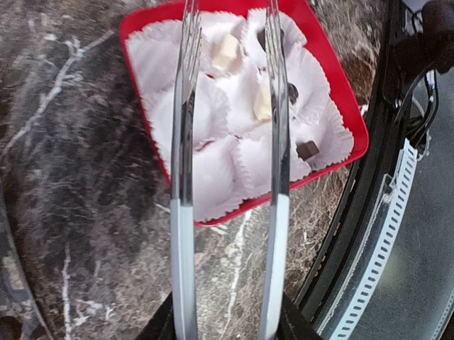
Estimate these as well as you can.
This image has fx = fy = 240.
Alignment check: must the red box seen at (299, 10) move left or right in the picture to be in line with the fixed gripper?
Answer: left
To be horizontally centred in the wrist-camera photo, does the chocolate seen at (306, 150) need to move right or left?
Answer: left
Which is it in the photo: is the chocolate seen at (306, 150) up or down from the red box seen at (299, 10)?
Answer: down
